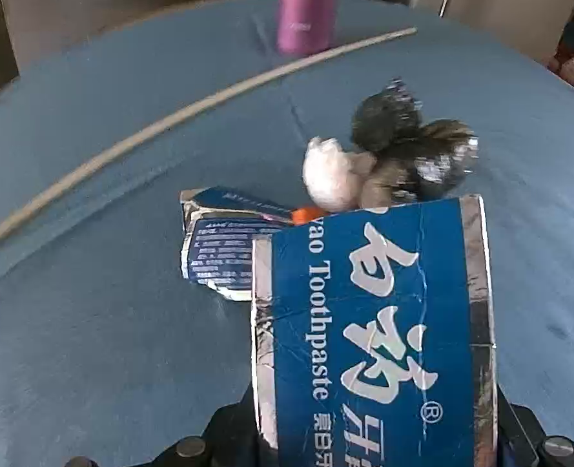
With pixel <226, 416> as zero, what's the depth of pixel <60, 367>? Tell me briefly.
That's about 0.105 meters.
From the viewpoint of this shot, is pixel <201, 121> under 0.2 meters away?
No
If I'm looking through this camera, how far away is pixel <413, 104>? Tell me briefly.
Approximately 0.250 meters.
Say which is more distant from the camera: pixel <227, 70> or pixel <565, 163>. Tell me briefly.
Pixel <227, 70> is more distant.
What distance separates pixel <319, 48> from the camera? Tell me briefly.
The camera is 0.409 meters from pixel <319, 48>.
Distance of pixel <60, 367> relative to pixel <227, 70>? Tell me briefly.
Around 0.316 meters.
